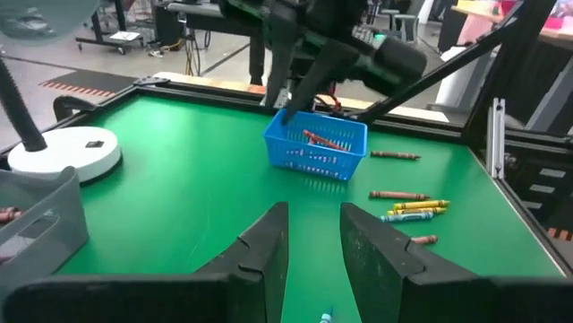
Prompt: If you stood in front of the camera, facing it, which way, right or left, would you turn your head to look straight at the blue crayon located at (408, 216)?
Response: left

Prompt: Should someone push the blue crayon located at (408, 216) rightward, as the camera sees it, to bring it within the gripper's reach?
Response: no

